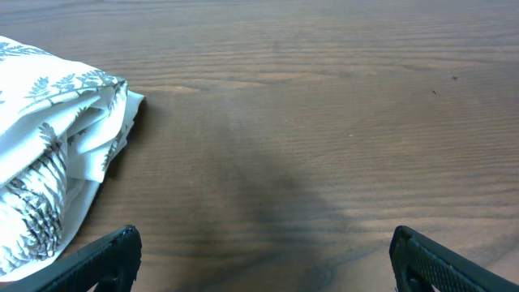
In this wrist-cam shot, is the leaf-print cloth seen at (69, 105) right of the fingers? no
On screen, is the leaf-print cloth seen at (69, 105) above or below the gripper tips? above
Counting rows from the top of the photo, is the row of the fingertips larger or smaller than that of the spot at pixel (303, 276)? smaller
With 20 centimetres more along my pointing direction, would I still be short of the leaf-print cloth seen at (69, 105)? no
